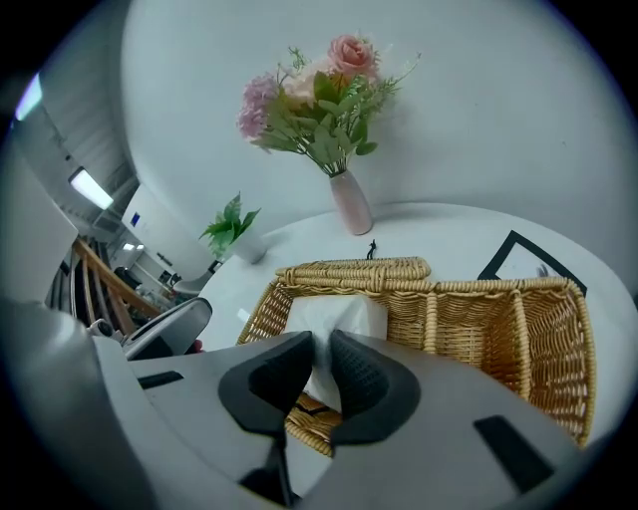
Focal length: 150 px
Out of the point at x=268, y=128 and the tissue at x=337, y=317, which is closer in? the tissue at x=337, y=317
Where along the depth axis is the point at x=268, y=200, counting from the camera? about 19.7 in
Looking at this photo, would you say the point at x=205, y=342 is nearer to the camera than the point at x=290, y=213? yep
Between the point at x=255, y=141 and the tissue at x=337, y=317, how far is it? about 10.1 in
